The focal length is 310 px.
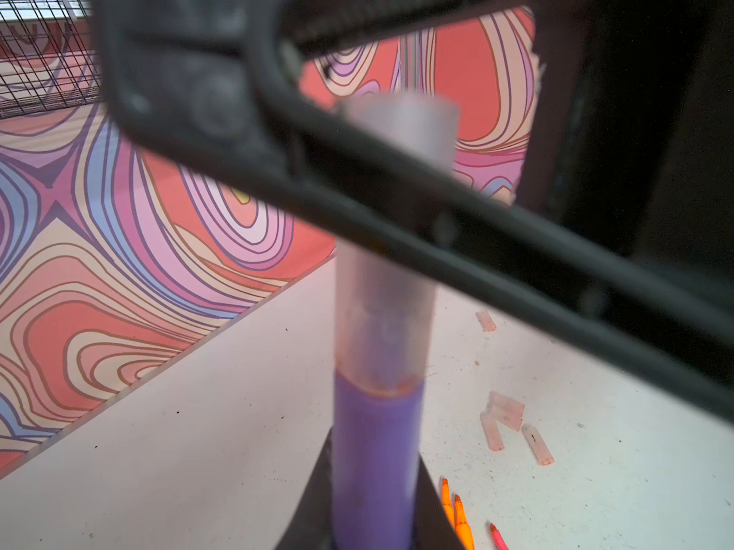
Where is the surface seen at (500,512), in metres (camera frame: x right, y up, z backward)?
(0.139, -0.231, -0.324)

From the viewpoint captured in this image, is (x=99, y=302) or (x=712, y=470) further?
(x=99, y=302)

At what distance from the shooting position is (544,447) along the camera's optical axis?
364 mm

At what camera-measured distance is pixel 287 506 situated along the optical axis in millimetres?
347

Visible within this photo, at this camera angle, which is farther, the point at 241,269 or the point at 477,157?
the point at 477,157

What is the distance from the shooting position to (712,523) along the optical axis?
0.301 meters

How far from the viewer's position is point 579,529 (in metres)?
0.308

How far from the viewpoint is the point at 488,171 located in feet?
2.314

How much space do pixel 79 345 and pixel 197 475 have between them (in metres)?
0.261

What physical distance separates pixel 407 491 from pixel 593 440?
1.392 ft

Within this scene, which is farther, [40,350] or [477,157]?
[477,157]

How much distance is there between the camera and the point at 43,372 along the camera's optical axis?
1.422 feet

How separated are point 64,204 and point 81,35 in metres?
0.189

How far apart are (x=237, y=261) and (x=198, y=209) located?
4.49 inches

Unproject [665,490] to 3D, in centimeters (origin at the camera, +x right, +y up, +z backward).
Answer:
(31.1, -21.0, -32.3)

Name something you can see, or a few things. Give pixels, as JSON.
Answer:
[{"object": "purple pen", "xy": [373, 457]}, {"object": "frosted cap", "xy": [388, 294]}]

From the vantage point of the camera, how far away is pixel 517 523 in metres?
0.316

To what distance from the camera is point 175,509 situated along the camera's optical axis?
0.357 meters
